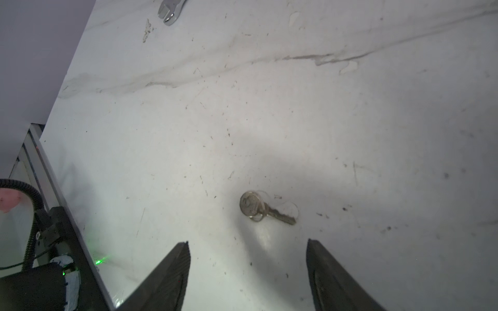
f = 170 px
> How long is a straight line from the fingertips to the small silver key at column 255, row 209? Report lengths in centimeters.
3.1 cm
